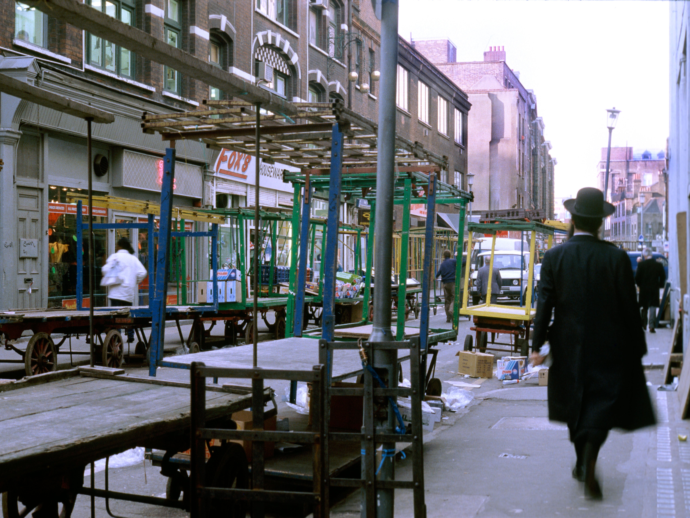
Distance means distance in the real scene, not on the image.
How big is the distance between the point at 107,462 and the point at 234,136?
2.89 meters

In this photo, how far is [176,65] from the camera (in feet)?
12.8

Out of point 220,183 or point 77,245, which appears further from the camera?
point 220,183

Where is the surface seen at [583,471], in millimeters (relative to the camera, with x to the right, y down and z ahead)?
(1595, 1421, 4731)

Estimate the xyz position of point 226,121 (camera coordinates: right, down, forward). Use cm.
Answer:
(-95, -110, 566)

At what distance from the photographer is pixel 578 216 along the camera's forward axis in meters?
4.72

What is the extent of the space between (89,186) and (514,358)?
28.9 ft

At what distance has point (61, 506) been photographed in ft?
17.5

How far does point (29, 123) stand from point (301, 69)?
1325 centimetres

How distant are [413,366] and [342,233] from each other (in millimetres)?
15282

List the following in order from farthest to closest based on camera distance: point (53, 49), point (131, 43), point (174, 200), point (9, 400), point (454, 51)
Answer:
1. point (454, 51)
2. point (174, 200)
3. point (53, 49)
4. point (9, 400)
5. point (131, 43)

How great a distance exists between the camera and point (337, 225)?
623 cm

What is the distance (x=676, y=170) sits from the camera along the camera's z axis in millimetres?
11530

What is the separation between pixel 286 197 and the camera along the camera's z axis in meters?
27.2

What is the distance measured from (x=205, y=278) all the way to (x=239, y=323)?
13.8ft

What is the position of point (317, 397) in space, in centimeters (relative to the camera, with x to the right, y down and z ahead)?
(-15, 76, 387)

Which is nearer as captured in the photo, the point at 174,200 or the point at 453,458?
the point at 453,458

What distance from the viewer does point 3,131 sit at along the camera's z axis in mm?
14860

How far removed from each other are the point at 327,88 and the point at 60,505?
2523 centimetres

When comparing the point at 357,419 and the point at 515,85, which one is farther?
the point at 515,85

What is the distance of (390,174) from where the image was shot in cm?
453

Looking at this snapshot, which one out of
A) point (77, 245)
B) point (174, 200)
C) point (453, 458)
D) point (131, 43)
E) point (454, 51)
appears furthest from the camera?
point (454, 51)

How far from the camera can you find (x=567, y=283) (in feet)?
14.8
